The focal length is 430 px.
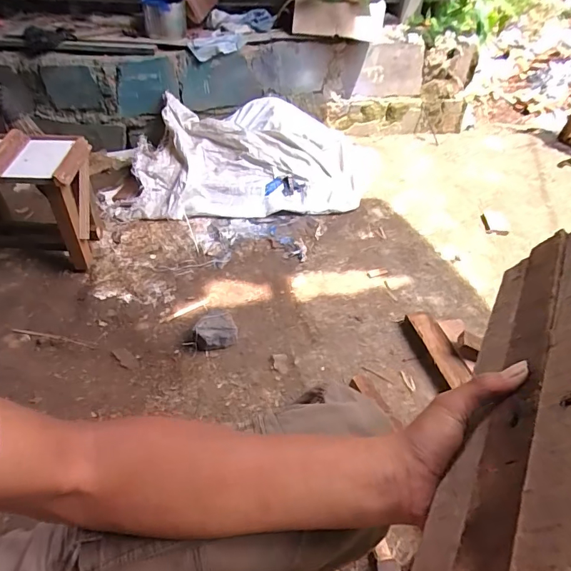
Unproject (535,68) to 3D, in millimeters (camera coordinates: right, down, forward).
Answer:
(1230, -1081, 2184)

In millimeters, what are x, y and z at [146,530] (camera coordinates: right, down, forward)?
(-105, 184, 318)

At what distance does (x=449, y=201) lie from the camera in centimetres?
150.1

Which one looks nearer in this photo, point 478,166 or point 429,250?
point 429,250

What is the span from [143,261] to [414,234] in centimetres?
83.1

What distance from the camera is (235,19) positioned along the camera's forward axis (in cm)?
157.5

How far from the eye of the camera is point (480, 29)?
169.0 cm

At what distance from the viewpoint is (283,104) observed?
5.078 feet

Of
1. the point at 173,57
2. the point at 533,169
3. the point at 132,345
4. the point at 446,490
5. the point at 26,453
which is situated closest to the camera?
the point at 26,453

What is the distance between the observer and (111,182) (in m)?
1.493

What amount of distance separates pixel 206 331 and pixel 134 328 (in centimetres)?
21.0

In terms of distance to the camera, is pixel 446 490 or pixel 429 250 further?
pixel 429 250

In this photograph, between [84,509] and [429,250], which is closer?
[84,509]

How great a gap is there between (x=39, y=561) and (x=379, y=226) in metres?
1.216

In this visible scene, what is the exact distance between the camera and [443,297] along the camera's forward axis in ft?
3.859

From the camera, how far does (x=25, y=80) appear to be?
1457 mm

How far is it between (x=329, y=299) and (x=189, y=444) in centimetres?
84.0

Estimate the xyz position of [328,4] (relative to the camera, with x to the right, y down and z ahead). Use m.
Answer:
(0.151, -1.025, 1.538)

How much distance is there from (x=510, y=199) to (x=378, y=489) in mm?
1443

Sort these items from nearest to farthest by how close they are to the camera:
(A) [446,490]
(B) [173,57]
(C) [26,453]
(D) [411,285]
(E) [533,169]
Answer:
1. (C) [26,453]
2. (A) [446,490]
3. (D) [411,285]
4. (B) [173,57]
5. (E) [533,169]

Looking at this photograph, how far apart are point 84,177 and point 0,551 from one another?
91.8 cm

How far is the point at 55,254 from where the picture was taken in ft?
3.916

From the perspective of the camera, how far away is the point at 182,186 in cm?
133.6
